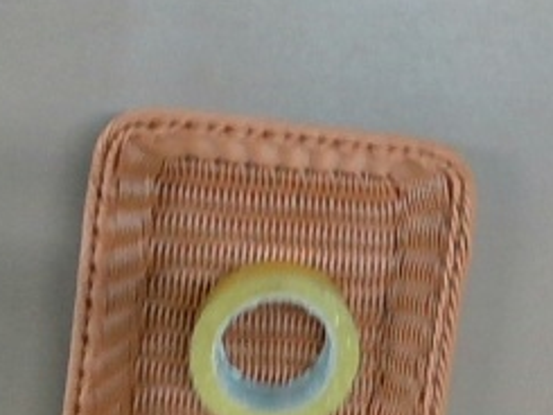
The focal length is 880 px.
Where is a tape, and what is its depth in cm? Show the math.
Pixel: (290, 407)
Edge pixels: (190, 348), (357, 348)
Span in pixels = 357 - 190 = 167 px
Actual span ≈ 10.9 cm
Distance = focal length * actual span / span in pixels = 880 * 10.9 / 167 = 57.4 cm
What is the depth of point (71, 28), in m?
0.576
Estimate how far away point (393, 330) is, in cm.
61.6
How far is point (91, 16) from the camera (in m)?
0.577
